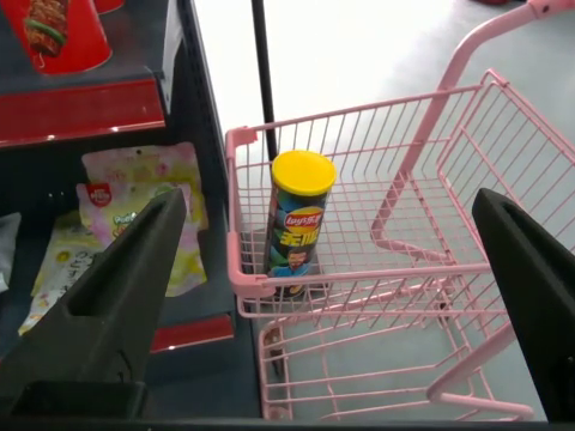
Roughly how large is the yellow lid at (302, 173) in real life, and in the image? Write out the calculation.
Real size ≈ 6.6 cm
Opposite edges: (272, 173), (336, 173)
Apparent size = 336 − 272 = 64 px
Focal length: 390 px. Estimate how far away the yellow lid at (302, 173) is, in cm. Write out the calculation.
Distance = focal length × real size / apparent size = 390 × 6.6 / 64 = 40.2 cm
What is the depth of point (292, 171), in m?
0.407
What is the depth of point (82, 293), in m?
0.084
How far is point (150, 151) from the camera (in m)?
0.633
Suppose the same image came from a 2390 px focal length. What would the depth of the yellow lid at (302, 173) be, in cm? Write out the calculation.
Distance = focal length × real size / apparent size = 2390 × 6.6 / 64 = 246.5 cm
